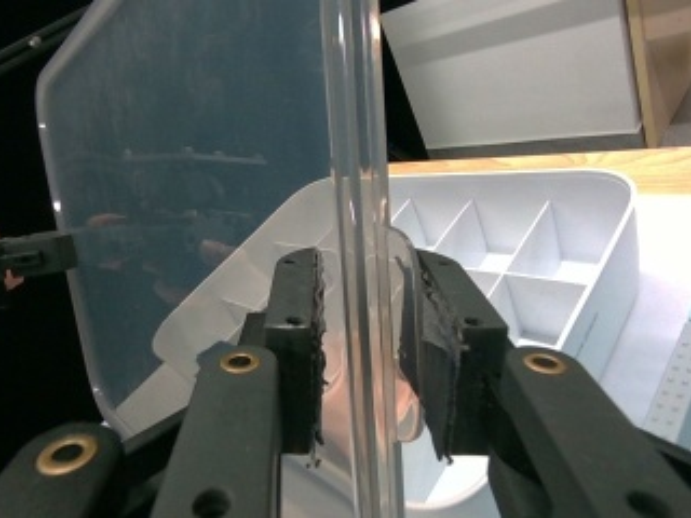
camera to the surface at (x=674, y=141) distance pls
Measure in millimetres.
1371 millimetres.
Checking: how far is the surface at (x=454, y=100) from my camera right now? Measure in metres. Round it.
1.61 metres.
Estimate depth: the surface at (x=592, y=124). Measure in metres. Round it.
1.42 metres.
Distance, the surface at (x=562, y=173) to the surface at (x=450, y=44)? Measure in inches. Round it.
53 inches.
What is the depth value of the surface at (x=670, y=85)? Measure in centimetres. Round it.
140 centimetres.
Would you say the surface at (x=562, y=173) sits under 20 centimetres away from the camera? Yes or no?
No.
